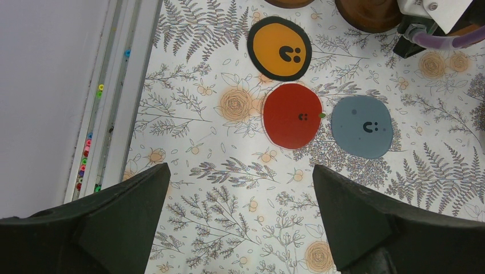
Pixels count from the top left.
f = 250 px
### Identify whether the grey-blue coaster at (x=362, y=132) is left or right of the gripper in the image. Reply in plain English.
I'm going with right.

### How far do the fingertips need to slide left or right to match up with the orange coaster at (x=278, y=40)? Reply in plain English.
Just about 1.9 inches to the right.

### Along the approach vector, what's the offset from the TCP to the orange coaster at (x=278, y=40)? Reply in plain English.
Approx. 8.9 inches.

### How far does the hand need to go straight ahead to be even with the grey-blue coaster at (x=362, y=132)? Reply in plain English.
5.3 inches.

